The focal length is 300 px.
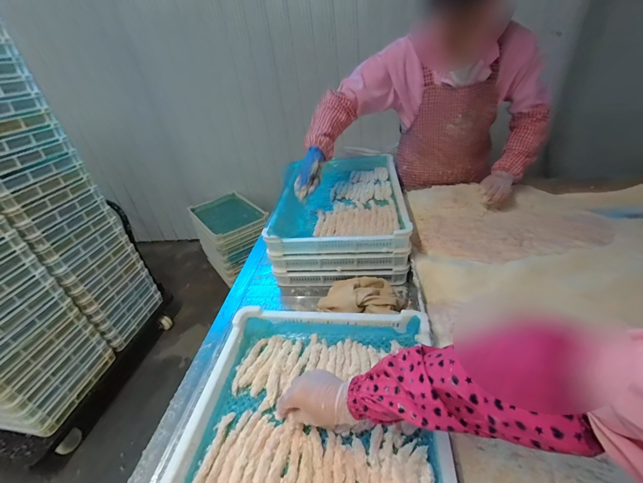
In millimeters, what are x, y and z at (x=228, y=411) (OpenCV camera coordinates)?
(-162, 296, 520)

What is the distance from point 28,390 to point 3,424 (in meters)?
0.337

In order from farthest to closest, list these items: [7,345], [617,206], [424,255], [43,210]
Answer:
1. [43,210]
2. [7,345]
3. [617,206]
4. [424,255]

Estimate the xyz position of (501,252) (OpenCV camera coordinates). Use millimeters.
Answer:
(467, 29, 775)

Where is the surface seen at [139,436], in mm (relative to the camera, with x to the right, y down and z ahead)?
(-860, 918, 1412)

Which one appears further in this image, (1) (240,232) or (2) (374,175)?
(1) (240,232)

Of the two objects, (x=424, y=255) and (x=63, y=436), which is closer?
(x=424, y=255)

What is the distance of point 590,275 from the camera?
67.6cm

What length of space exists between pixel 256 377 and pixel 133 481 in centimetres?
26.4

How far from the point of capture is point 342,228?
0.872 metres

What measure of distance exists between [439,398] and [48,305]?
5.213 ft

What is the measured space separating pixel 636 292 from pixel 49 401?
200.7 cm

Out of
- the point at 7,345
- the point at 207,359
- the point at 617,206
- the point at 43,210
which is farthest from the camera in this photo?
the point at 43,210

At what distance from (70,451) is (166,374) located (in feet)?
1.545

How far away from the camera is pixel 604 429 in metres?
0.242

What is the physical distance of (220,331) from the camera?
76.8cm

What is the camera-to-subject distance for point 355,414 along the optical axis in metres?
0.393

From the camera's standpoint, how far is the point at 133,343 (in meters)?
1.739

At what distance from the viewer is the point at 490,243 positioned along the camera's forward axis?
80.7 centimetres

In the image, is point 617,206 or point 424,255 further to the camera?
point 617,206

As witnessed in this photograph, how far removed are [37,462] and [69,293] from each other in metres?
0.681

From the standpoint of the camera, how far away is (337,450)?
0.446 m

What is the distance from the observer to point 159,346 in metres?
1.862
